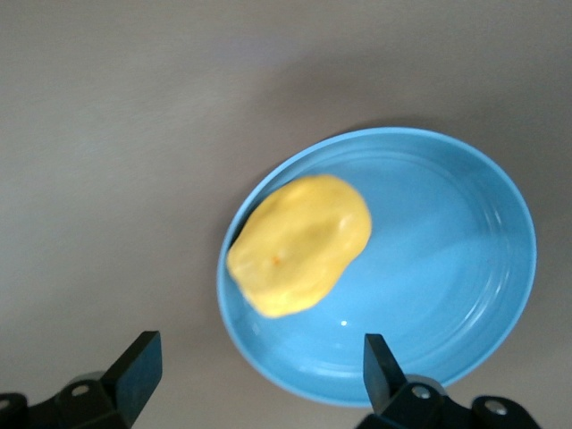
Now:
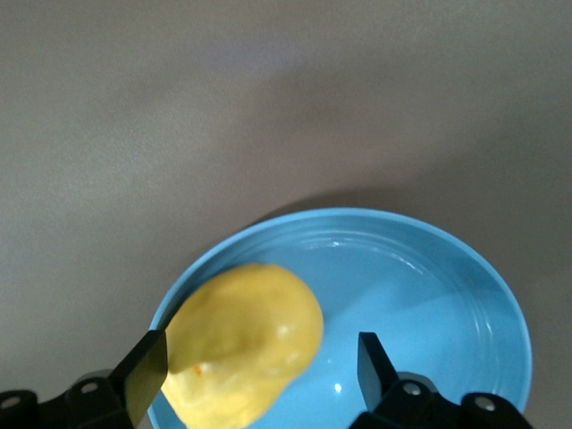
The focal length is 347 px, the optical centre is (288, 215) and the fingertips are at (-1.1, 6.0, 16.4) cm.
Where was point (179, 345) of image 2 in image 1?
[256, 242]
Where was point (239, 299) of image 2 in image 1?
[306, 199]
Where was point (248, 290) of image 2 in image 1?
[312, 192]
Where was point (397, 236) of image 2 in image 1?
[429, 154]
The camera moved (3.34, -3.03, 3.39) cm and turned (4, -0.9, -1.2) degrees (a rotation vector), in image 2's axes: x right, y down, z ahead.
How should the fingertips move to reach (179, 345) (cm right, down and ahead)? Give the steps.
In image 1: (256, 242)
Lens distortion: small
Corrected for the turn = (256, 242) rotated by (-4, 0.9, 1.2) degrees = (260, 266)
Disparity in x = 260 - 179 = 81 px
Pixels from centre = 260 - 288 = -28 px
Depth = (focal length * move right - pixels from centre * move ahead) / disparity = (347 * 3.34 - (-28) * 3.39) / 81 = (1158.98 - (-94.92)) / 81 = 1253.9 / 81 = 15.5 cm
Right of the camera = (x - centre x) * depth / focal length = (179 - 288) * 15.5 / 347 = -4.9 cm
Down from the camera = (y - centre y) * depth / focal length = (345 - 215) * 15.5 / 347 = 5.8 cm
From the fingertips = (right, down, depth) - fingertips = (-4.9, 5.8, 15.5) - (-1.1, 6.0, 16.4) = (-3.8, -0.2, -0.9) cm
Would the fingertips close on that exact spot? maybe
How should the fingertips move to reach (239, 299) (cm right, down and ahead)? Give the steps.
In image 1: (306, 199)
Lens distortion: small
Corrected for the turn = (306, 199) rotated by (-4, 0.9, 1.2) degrees = (312, 224)
Disparity in y = 224 - 299 = -75 px
Pixels from centre = 224 - 215 = 9 px
Depth = (focal length * move down - pixels from centre * move ahead) / disparity = (347 * (-3.03) - 9 * 3.39) / (-75) = (-1051.41 - 30.51) / (-75) = -1081.92 / (-75) = 14.4 cm
Right of the camera = (x - centre x) * depth / focal length = (239 - 288) * 14.4 / 347 = -2.0 cm
Down from the camera = (y - centre y) * depth / focal length = (299 - 215) * 14.4 / 347 = 3.5 cm
From the fingertips = (right, down, depth) - fingertips = (-2.0, 3.5, 14.4) - (-1.1, 6.0, 16.4) = (-0.9, -2.5, -2.0) cm
Would the fingertips close on that exact spot? no
